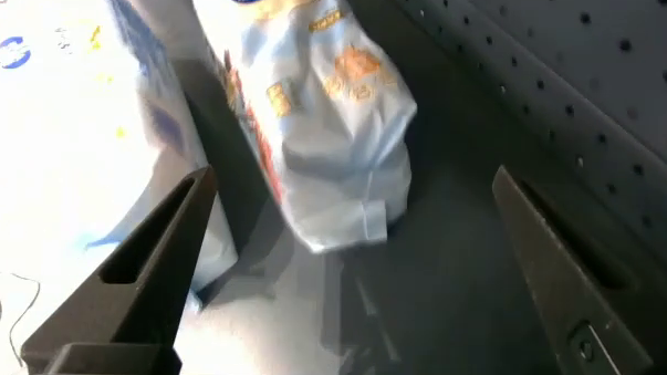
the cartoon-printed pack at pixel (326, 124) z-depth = 15.0 cm
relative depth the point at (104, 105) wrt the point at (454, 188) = -9.4 cm
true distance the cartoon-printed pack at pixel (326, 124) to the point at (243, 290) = 13.2 cm
